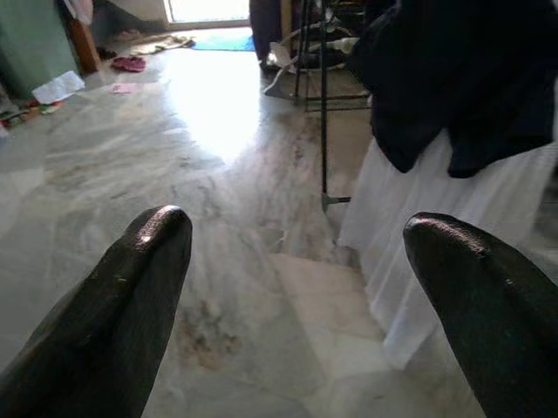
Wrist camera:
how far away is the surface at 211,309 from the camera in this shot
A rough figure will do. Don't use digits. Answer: Thirty-six inches
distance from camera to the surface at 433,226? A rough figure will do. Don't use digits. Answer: Four inches
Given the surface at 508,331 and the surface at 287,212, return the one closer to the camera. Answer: The surface at 508,331
